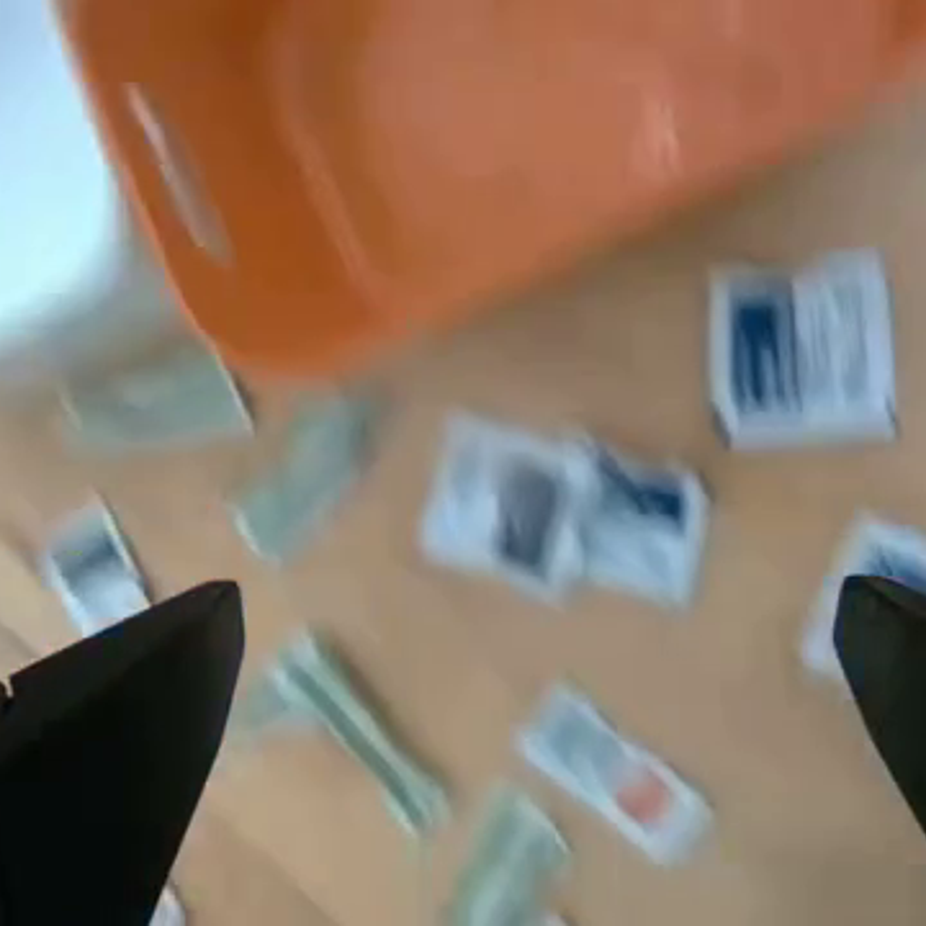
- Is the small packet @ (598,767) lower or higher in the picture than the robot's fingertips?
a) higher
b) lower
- b) lower
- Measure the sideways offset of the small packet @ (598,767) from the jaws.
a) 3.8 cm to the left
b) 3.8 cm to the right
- b) 3.8 cm to the right
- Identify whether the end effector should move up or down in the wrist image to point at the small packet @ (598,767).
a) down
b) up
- a) down
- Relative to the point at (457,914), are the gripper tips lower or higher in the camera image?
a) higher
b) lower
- a) higher
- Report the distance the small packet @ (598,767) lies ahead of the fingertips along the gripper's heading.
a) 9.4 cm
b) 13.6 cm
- b) 13.6 cm
